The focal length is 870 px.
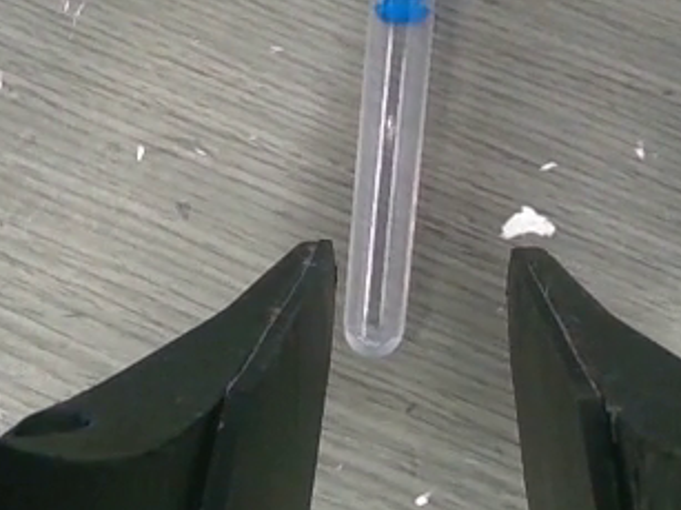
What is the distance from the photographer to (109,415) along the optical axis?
80mm

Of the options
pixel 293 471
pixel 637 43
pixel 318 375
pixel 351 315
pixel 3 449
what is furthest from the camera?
pixel 351 315

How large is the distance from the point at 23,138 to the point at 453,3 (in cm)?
9.7

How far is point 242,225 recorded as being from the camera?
0.188m

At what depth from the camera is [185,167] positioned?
0.188m

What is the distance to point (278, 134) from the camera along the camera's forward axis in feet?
0.600

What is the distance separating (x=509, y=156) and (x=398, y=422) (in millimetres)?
61

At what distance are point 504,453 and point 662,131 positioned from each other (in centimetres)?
7.4

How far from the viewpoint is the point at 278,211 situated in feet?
0.609

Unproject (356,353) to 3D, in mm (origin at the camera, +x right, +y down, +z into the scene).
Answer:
(4, 20, 188)

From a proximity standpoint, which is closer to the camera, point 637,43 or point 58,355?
point 637,43

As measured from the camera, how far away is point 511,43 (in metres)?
0.171

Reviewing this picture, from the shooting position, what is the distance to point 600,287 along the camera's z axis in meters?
0.176

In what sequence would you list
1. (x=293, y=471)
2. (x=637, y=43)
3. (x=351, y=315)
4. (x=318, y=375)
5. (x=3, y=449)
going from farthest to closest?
1. (x=351, y=315)
2. (x=637, y=43)
3. (x=318, y=375)
4. (x=293, y=471)
5. (x=3, y=449)

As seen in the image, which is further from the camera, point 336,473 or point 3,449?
point 336,473

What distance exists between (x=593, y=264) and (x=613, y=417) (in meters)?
0.104

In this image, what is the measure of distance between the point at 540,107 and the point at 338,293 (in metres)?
0.057

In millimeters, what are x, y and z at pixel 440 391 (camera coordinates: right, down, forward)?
(21, 28, 186)

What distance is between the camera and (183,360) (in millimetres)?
97

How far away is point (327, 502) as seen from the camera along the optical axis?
194 mm

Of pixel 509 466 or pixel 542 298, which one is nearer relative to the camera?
pixel 542 298

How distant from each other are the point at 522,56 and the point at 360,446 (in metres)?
0.089

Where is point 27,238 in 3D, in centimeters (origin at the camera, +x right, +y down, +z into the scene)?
(-6.7, -0.4, 19.7)
